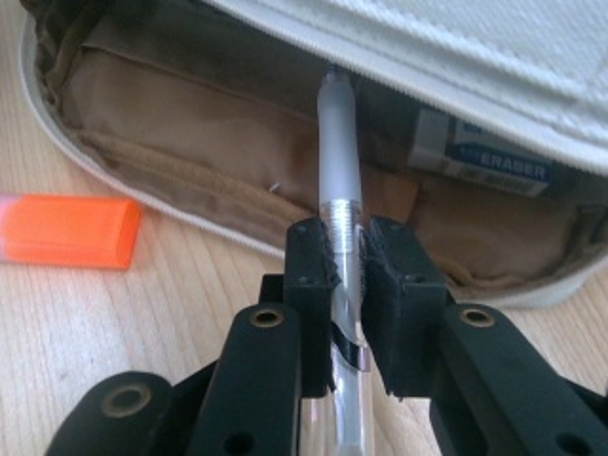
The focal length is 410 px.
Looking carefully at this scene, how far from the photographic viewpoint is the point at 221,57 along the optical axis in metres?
0.162

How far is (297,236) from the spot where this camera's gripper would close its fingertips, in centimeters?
2.7

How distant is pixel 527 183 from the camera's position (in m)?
0.131

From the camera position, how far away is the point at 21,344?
5.44 inches

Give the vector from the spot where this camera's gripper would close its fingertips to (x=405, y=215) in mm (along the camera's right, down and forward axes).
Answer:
(22, -10, 19)

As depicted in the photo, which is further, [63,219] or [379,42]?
[63,219]

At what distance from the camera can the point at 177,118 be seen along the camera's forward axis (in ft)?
0.520

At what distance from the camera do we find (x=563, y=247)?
126 millimetres

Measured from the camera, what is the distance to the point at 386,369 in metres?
0.077

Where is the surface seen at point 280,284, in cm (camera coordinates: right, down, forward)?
(-0.5, 1.1, 8.2)

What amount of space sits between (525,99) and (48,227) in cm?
14.3

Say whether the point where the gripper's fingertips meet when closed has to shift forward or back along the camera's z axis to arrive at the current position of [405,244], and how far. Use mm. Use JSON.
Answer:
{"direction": "back", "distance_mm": 29}

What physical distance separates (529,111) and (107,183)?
5.60 inches

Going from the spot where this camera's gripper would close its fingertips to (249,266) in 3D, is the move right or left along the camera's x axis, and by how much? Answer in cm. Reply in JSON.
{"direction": "left", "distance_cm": 2.9}

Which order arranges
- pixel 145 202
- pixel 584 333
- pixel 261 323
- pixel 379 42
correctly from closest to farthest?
pixel 261 323 < pixel 379 42 < pixel 584 333 < pixel 145 202

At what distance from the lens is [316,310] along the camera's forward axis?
0.073 meters

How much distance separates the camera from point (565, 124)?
81 mm

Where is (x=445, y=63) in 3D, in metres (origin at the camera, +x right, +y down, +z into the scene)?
(0.030, -0.035, 0.087)

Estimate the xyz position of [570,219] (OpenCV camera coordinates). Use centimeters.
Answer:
(8.5, -0.3, 12.9)

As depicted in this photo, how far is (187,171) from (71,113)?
0.055m

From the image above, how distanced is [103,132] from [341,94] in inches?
3.95

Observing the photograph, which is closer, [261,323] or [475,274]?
[261,323]

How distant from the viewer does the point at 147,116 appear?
0.159 m

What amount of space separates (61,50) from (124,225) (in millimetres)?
80

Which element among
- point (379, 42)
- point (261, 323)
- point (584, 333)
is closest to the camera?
point (261, 323)

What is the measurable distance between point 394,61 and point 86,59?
135 mm
